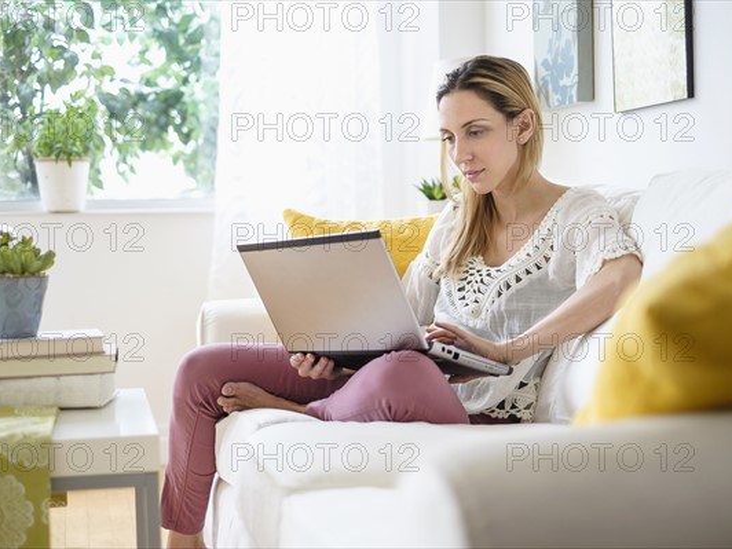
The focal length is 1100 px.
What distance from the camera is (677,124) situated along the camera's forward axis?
2.54m

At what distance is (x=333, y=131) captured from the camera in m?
4.10

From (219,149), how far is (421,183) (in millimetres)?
763

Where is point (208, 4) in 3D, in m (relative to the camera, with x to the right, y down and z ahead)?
(-0.62, -1.06, 4.32)

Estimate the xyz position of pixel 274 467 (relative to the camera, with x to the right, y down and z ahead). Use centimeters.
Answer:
(-14, 30, 170)

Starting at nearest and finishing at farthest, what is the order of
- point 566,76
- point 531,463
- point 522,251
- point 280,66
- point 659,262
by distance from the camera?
point 531,463
point 659,262
point 522,251
point 566,76
point 280,66

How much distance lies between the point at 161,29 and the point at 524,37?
1.55m

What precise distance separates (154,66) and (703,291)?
3.71m

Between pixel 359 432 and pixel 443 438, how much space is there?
153mm

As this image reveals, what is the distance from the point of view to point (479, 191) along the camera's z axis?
7.57 ft

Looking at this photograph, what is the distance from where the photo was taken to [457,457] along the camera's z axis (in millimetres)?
828

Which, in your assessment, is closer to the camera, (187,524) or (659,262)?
(659,262)

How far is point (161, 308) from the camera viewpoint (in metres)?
4.12

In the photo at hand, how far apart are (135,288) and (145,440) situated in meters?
2.56

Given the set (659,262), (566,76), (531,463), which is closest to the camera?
(531,463)

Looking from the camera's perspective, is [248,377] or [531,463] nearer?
[531,463]

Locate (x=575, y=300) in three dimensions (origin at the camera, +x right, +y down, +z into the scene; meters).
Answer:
(0.38, 0.05, 2.00)

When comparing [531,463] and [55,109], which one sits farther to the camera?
[55,109]

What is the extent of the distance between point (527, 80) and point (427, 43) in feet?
5.67

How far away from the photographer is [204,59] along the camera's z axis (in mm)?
4344

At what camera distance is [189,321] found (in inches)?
163

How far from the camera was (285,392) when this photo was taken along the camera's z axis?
2.33 metres

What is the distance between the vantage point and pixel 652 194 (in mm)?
2045
